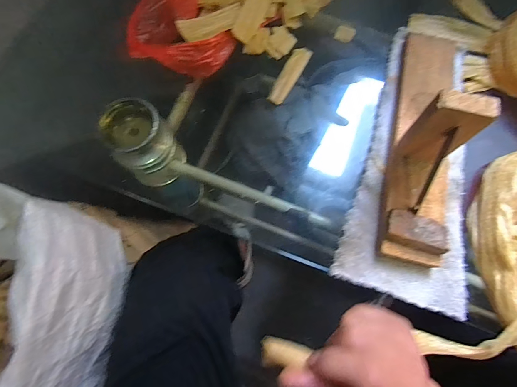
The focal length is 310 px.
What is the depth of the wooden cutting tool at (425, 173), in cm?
30.6
